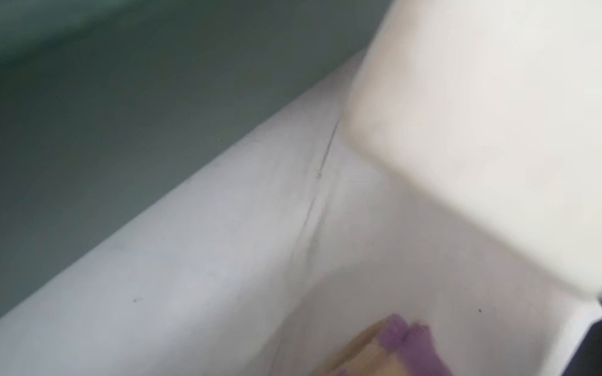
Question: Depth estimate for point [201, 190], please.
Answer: Around 0.121m.

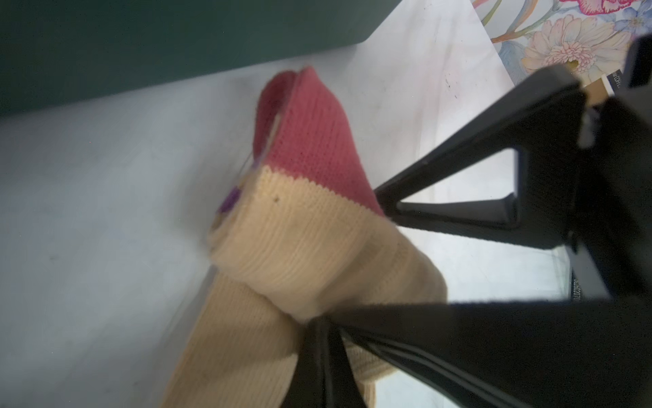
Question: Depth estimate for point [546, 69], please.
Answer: Around 0.073m.

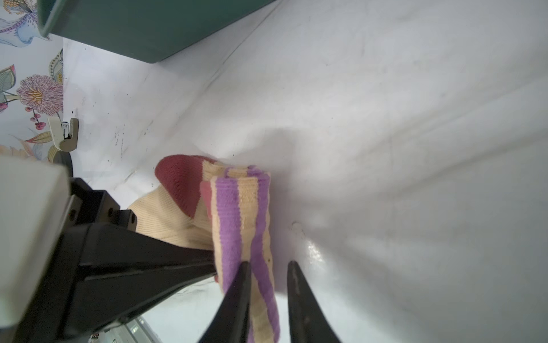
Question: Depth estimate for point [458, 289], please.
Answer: Around 0.080m.

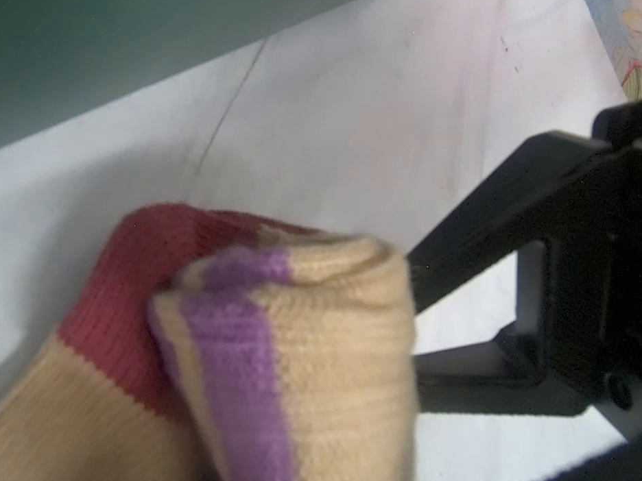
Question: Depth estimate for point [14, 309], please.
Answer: Around 0.077m.

